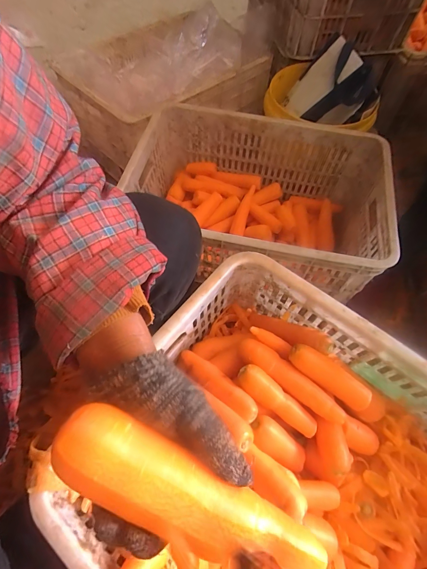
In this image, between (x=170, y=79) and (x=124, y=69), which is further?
(x=124, y=69)

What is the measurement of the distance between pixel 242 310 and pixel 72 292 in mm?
388

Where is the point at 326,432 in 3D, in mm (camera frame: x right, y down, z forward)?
(156, 204, 408)

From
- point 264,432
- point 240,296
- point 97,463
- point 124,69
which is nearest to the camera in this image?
point 97,463

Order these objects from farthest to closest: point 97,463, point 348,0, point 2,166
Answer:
1. point 348,0
2. point 2,166
3. point 97,463

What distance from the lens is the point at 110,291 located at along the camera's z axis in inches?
8.55

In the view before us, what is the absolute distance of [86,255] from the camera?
225mm

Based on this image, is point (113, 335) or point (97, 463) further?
point (113, 335)

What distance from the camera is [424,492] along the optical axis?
1.374ft

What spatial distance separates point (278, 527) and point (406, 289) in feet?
2.364

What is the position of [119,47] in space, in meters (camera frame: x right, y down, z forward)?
(-0.254, -0.641, 0.801)

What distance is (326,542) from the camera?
378 mm

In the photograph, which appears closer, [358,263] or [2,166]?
[2,166]

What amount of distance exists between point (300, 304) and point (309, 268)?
10.8 cm

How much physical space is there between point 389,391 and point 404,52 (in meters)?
0.824

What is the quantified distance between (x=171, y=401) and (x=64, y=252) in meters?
0.135

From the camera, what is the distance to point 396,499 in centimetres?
41.4

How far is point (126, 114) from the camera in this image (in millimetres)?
657

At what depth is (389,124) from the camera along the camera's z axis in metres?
0.917

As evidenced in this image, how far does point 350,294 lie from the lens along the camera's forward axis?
58.4 cm

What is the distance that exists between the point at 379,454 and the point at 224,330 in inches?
12.16

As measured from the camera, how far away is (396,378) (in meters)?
0.422

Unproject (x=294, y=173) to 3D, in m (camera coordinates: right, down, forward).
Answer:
(0.198, -0.270, 0.720)
